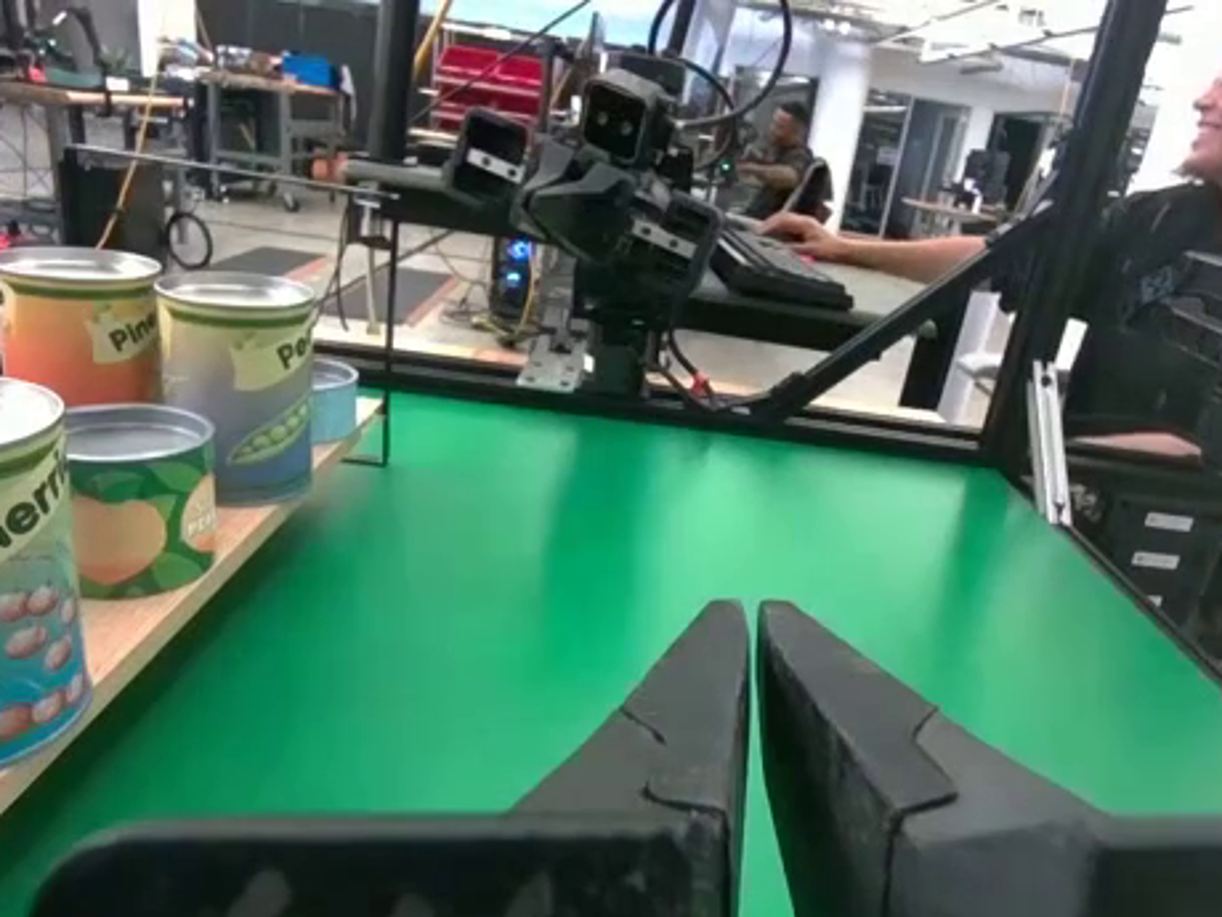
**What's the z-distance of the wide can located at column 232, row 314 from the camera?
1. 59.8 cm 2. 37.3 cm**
2

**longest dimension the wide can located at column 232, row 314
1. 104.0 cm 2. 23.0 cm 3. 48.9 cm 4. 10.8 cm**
4

